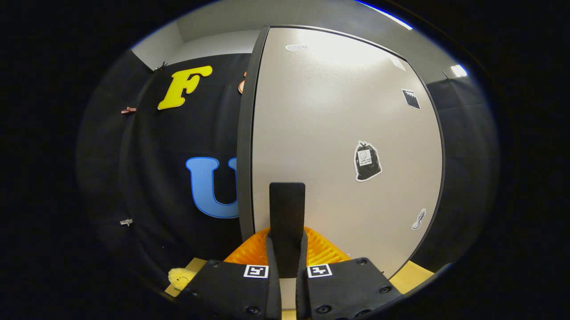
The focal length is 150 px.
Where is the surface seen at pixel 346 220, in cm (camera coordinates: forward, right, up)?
(15.2, 6.8, -7.4)

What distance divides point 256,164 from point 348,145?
0.10 metres

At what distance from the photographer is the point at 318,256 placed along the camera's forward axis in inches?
3.25

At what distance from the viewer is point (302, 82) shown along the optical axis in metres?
0.15

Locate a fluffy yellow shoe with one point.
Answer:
(180, 276)

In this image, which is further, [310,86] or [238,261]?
[310,86]

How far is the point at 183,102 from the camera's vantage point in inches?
19.24

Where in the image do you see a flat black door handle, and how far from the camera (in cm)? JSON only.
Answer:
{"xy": [287, 200], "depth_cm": 11.3}

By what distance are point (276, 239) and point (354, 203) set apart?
99 mm

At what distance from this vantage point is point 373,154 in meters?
0.15

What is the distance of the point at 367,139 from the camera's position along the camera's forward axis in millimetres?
154

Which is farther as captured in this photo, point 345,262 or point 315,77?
point 315,77

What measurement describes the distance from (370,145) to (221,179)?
54.9 cm

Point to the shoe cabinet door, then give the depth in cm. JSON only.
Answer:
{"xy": [338, 133], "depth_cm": 15.0}

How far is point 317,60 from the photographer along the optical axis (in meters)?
0.15

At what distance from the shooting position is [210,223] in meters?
0.53

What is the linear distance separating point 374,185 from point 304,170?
0.09 meters

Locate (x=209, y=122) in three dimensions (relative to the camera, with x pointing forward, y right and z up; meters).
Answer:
(0.531, -0.337, 0.212)

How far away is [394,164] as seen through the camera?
0.16 metres

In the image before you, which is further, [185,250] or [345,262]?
[185,250]
